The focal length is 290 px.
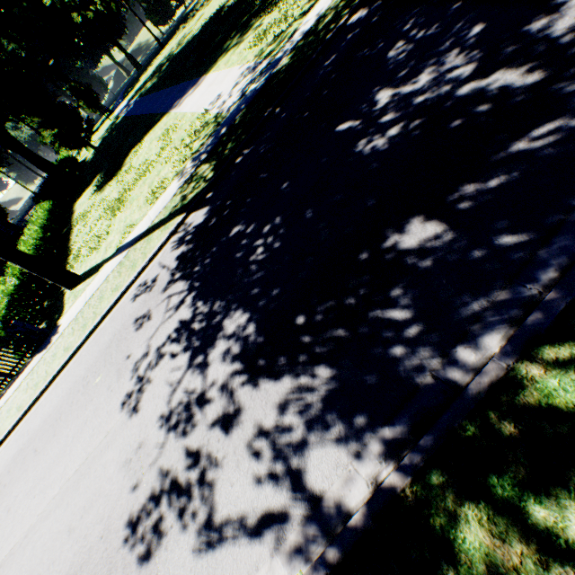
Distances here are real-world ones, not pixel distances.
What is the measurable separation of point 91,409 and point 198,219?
578 cm

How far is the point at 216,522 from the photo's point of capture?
385 cm

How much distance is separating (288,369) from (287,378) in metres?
0.13

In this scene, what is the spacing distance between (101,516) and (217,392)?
3162 mm

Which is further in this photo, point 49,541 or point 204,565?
point 49,541

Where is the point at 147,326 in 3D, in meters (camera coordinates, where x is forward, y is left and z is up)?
(7.46, 3.63, -1.01)

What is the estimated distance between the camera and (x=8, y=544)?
21.4ft

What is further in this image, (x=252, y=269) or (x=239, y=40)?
(x=239, y=40)

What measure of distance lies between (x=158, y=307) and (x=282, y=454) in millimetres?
5360

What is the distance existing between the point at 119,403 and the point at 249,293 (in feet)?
13.4

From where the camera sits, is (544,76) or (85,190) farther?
(85,190)

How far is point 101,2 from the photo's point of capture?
175 feet

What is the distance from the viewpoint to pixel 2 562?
6320 millimetres

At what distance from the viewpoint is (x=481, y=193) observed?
381cm

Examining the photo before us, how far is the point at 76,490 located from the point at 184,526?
3511mm

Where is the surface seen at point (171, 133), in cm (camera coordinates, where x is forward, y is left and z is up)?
(1655, 670, 887)

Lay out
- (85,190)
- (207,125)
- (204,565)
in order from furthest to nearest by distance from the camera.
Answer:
(85,190) > (207,125) > (204,565)

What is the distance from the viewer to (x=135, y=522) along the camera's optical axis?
4.65 meters

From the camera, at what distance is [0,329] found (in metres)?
11.2

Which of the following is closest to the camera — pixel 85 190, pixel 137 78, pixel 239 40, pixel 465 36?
pixel 465 36

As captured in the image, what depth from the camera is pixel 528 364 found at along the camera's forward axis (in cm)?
265

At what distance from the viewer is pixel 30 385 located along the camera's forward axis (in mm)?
10273

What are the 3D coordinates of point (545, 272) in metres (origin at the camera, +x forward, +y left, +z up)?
(3.00, -2.69, 0.15)
